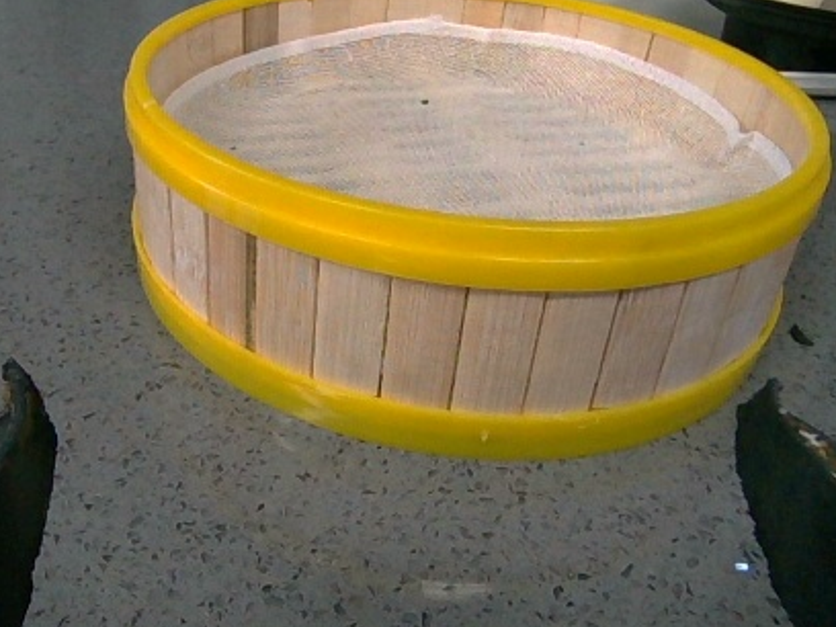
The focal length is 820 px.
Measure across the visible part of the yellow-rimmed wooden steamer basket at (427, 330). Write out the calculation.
Physical size ≈ 17.7 cm
Opposite edges: (135, 183), (791, 255)
Size in pixels = √((791 - 135)² + (255 - 183)²) = 660 px
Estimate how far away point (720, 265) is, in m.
0.189
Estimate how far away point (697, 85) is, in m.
0.309
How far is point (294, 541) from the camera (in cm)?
18.2
